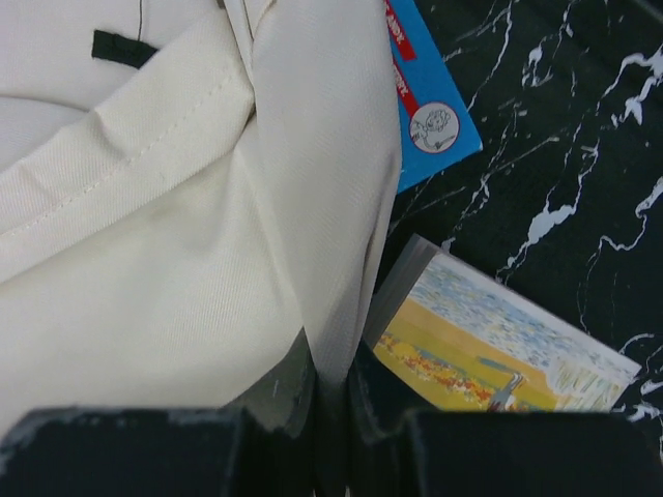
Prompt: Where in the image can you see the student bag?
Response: (186, 259)

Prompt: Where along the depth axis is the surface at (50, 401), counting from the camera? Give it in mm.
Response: 173

